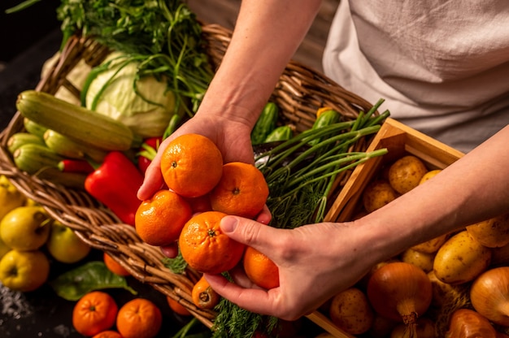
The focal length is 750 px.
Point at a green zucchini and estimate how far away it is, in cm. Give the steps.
Pixel: (75, 121)
Opposite edges: (18, 98), (133, 145)
Size in pixels = √((133 − 18)² + (145 − 98)²) = 124 px
Real size ≈ 17.4 cm
Depth = focal length × real size ÷ size in pixels = 750 × 17.4 ÷ 124 = 105.2 cm
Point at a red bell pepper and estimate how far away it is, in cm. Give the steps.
Pixel: (116, 185)
Opposite edges: (106, 155), (132, 225)
Size in pixels = √((132 − 106)² + (225 − 155)²) = 75 px
Real size ≈ 10.4 cm
Depth = focal length × real size ÷ size in pixels = 750 × 10.4 ÷ 75 = 104.0 cm
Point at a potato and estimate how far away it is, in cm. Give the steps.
Pixel: (461, 259)
Opposite edges: (435, 274), (485, 246)
Size in pixels = √((485 − 435)² + (274 − 246)²) = 57 px
Real size ≈ 6.6 cm
Depth = focal length × real size ÷ size in pixels = 750 × 6.6 ÷ 57 = 86.8 cm
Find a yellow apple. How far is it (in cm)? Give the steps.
Pixel: (66, 244)
Opposite edges: (50, 231), (82, 258)
Size in pixels = √((82 − 50)² + (258 − 231)²) = 42 px
Real size ≈ 6.2 cm
Depth = focal length × real size ÷ size in pixels = 750 × 6.2 ÷ 42 = 110.7 cm
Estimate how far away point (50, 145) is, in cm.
106.3
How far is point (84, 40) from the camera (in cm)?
115.5
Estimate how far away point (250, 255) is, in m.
0.778
